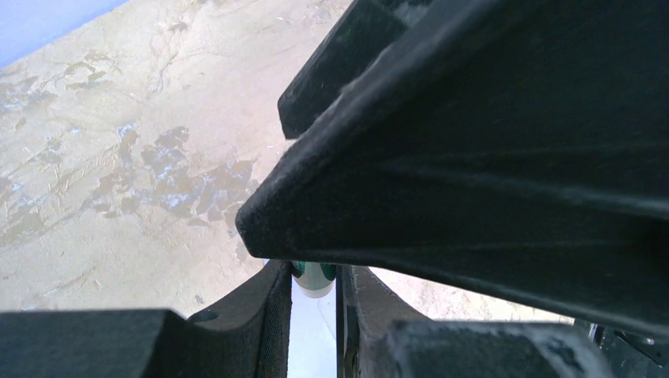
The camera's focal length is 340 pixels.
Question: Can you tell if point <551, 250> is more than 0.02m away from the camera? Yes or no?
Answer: Yes

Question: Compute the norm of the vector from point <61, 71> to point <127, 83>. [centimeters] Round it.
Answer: Roughly 7cm.

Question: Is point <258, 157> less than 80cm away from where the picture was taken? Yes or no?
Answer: Yes

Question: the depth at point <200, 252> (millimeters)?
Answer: The depth is 349mm.

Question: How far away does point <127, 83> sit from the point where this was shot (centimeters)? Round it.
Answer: The camera is 39cm from point <127, 83>.

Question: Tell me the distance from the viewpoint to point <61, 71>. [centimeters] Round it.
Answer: Maybe 38cm.

